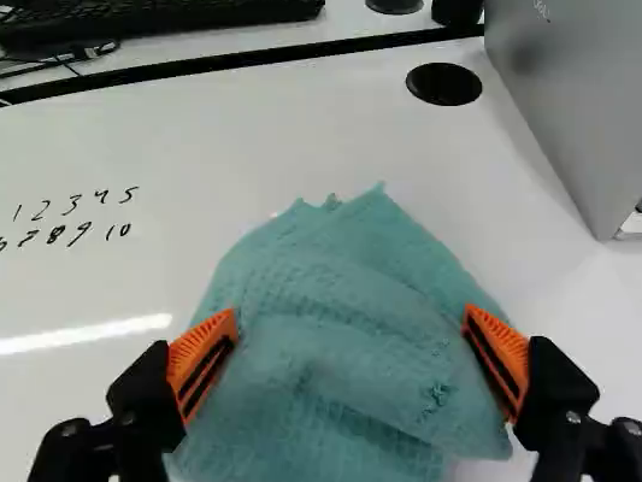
Find the distance between the spot at pixel (588, 250) and the camera. Answer in a sentence.
=> The spot at pixel (588, 250) sits about 20.4 centimetres away.
How far is the spot at pixel (113, 118) from me, looking through this camera? Answer in a sentence.
=> The spot at pixel (113, 118) sits about 33.7 centimetres away.
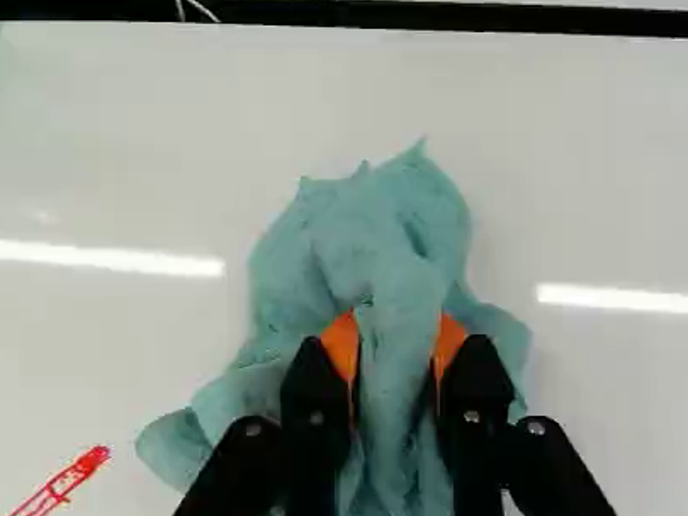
Find the distance between the spot at pixel (163, 498) and the camera. Answer in a sentence.
=> The spot at pixel (163, 498) sits about 19.0 centimetres away.
How far is the bunched blue-green cloth towel located at (384, 240) from me, looking through this camera? Answer in a sentence.
=> The bunched blue-green cloth towel located at (384, 240) sits about 17.9 centimetres away.
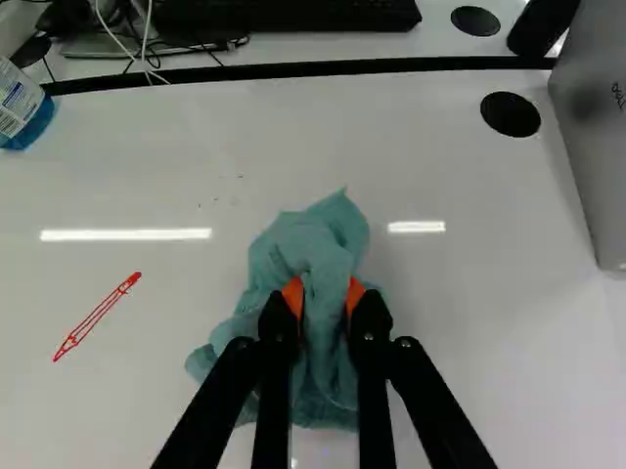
Find the distance between the bunched green towel located at (311, 245) and the camera. Answer in a sentence.
=> The bunched green towel located at (311, 245) sits about 17.1 centimetres away.
How far is the spot at pixel (155, 429) from me, looking through this camera? Answer in a sentence.
=> The spot at pixel (155, 429) sits about 21.4 centimetres away.
